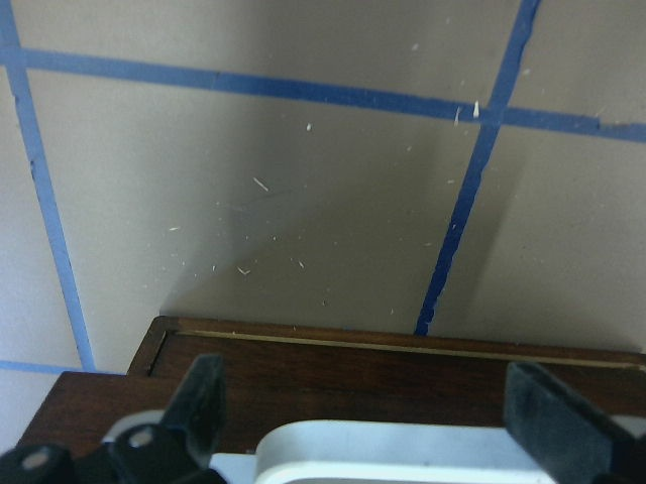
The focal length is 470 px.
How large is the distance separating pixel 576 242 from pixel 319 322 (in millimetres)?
171

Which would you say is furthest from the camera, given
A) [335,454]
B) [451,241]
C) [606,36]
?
[451,241]

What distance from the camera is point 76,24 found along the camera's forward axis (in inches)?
8.71

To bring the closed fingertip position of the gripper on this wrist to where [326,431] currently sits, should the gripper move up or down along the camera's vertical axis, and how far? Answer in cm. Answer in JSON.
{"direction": "down", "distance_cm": 3.1}

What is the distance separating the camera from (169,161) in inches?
10.26

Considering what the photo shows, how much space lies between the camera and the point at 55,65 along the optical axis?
0.761 feet

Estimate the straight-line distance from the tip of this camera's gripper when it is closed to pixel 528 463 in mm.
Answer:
74

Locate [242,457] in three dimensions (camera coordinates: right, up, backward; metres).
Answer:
(-0.038, -0.094, -0.205)

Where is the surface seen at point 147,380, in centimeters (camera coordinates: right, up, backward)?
(-10.5, -8.0, -27.1)

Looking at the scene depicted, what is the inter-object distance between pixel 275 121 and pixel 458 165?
102 mm

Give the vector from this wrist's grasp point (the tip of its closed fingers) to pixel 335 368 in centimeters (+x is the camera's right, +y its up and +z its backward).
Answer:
(-0.9, -4.3, -14.2)

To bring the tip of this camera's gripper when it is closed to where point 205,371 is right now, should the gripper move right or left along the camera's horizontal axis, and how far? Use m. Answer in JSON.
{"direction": "left", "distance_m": 0.046}

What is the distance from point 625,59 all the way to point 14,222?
34.7 cm

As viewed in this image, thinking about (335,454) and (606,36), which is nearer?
(335,454)

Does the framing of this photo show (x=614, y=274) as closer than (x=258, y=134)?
No

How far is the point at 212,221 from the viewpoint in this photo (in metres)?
0.282

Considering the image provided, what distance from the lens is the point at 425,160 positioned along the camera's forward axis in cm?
25.6

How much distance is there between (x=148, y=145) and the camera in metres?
0.255

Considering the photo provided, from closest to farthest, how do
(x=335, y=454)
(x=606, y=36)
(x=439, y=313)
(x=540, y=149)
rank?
(x=335, y=454), (x=606, y=36), (x=540, y=149), (x=439, y=313)

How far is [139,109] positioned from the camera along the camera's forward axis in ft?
0.800

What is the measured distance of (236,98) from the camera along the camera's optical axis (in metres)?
0.239

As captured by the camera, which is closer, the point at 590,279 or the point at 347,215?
the point at 347,215

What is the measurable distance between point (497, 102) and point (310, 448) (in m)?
0.184

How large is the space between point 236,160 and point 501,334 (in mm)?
215

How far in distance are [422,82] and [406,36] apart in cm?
2.3

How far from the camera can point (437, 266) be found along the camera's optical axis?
29.7 centimetres

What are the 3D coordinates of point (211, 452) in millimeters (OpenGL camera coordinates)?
(-32, -57, -127)
